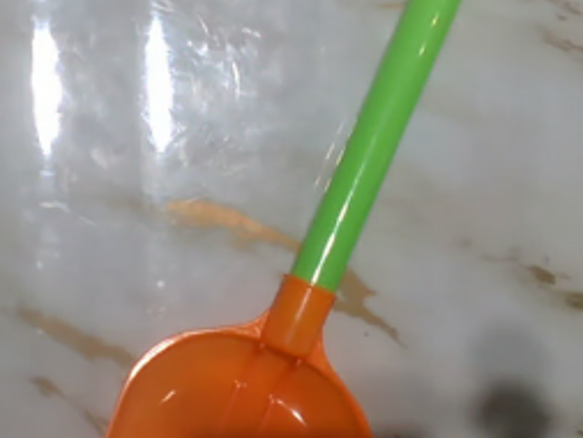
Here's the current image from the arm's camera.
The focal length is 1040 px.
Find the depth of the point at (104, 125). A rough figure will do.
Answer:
0.42 m.
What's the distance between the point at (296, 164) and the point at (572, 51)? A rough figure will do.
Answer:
0.12 m.
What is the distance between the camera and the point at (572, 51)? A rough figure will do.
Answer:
0.44 m.
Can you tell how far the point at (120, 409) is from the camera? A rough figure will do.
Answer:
0.41 m.
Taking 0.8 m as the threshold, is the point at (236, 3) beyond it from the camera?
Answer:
No.
